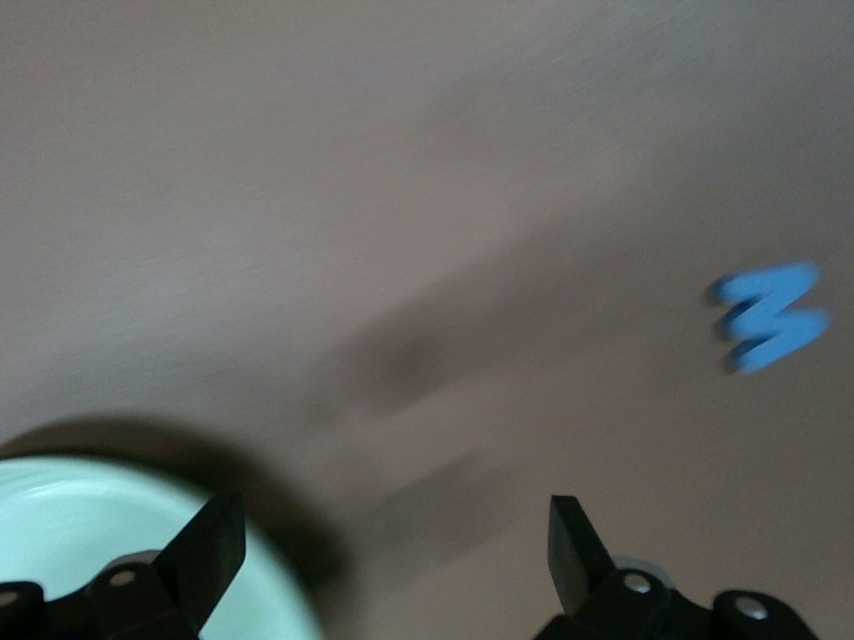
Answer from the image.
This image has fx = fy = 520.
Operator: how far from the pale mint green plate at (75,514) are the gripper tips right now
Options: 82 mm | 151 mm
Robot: 151 mm
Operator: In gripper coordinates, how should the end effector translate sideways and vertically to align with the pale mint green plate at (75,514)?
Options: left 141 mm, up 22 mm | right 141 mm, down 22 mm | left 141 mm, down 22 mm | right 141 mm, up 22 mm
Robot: left 141 mm, down 22 mm
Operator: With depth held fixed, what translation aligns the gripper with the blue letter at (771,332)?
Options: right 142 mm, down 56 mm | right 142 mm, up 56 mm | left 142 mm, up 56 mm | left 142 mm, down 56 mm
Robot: right 142 mm, up 56 mm
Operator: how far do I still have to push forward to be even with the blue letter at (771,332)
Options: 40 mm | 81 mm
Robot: 40 mm
